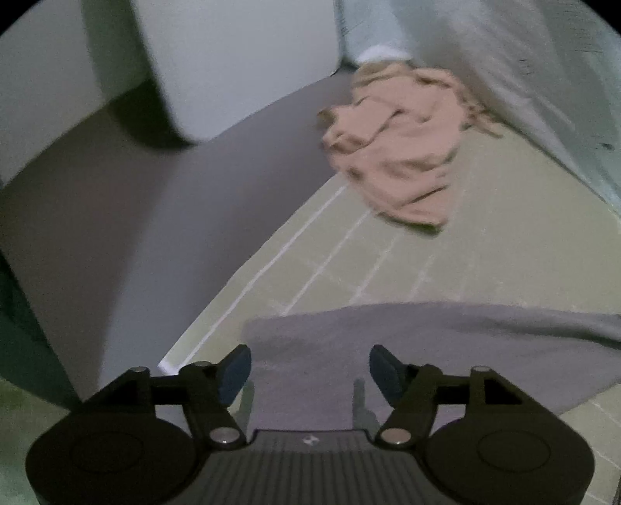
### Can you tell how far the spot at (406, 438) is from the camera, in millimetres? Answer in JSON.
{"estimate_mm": 54}

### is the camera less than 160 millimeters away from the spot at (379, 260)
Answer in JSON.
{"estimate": false}

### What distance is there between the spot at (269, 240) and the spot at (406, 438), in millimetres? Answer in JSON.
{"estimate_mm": 220}

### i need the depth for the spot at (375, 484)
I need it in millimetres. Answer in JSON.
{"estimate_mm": 41}

